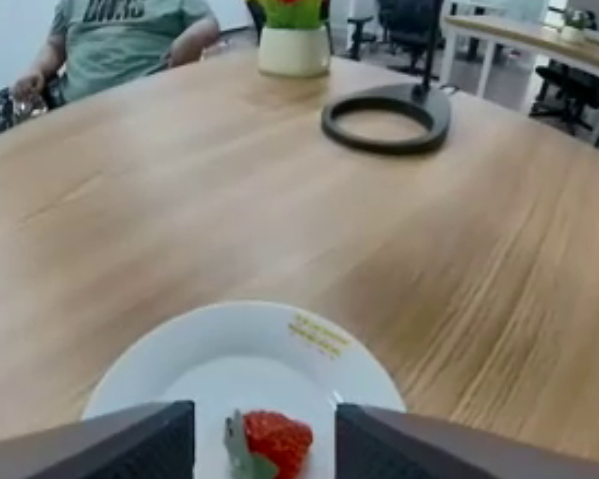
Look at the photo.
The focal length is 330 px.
I need to know if the red strawberry at pixel (274, 451) is closer than 20 cm to the camera. Yes or no?
=> yes
What distance is the small white plate at pixel (217, 355) from the camera at? In centimetres, please.
=> 16.7 cm
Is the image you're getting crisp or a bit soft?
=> It's a bit soft, with fine details looking blurry.
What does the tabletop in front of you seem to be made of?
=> It seems to be made of wood, or a wood-look laminate.
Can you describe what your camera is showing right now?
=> A red strawberry with green leaves sits on a white plate between my gripper's fingers, on a wooden-looking table with a flower pot, a black ring-shaped base and a seated person at the far side.
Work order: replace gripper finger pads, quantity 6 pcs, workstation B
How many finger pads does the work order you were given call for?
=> The work order calls for 6 pcs.
